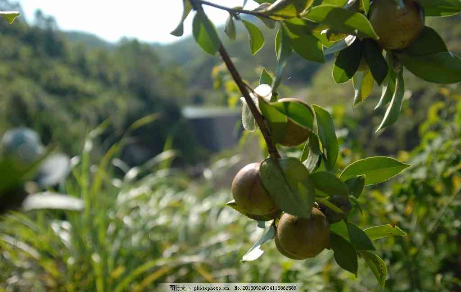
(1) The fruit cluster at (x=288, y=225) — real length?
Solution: 73 millimeters
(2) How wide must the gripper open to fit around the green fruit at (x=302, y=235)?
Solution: 37 millimeters
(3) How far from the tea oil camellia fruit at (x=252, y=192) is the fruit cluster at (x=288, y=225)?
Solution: 33 millimeters
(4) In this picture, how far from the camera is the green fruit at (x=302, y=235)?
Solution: 417 millimeters
